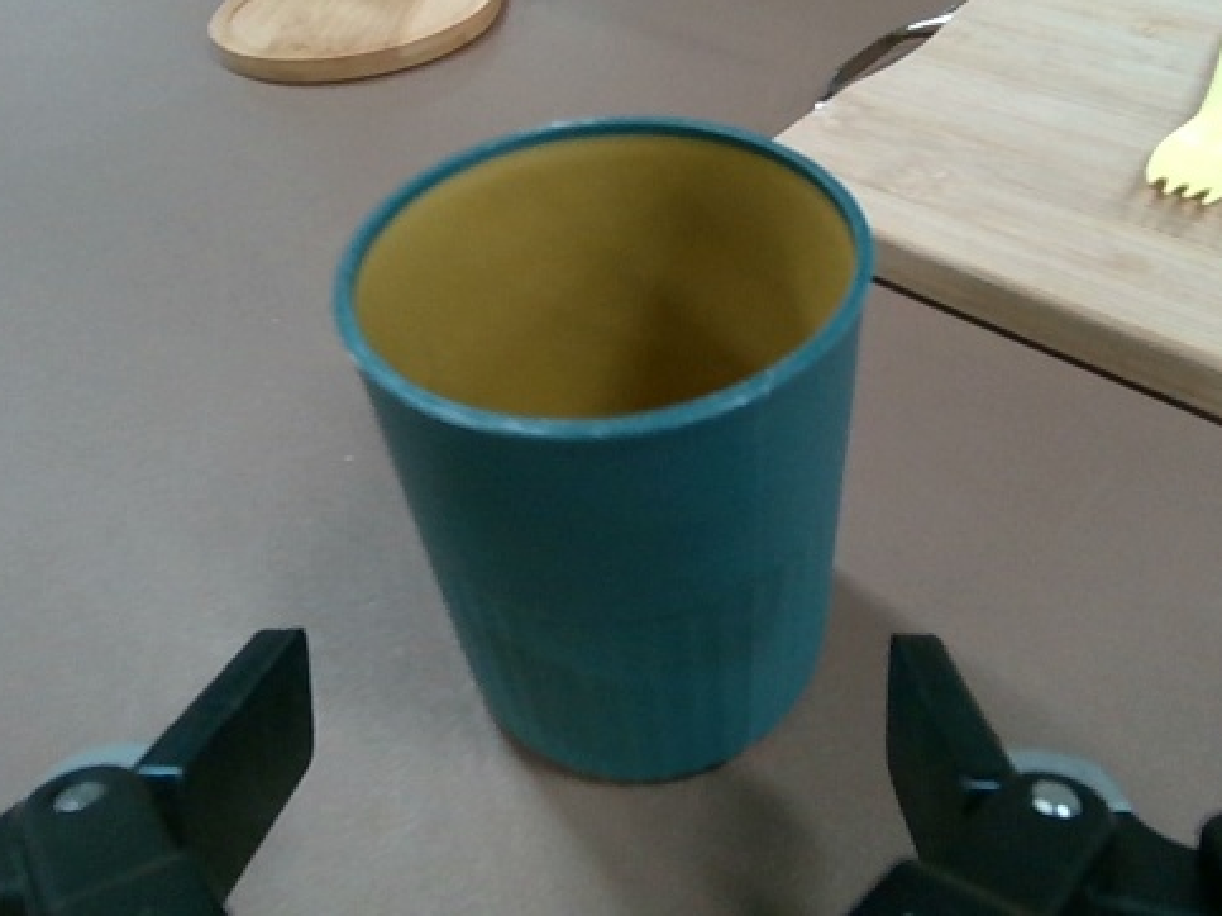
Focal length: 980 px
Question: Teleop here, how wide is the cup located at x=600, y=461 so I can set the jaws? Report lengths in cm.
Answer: 7.1 cm.

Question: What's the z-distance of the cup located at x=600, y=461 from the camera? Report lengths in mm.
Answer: 124 mm.

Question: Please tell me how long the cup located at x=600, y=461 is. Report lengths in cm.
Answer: 12.0 cm.

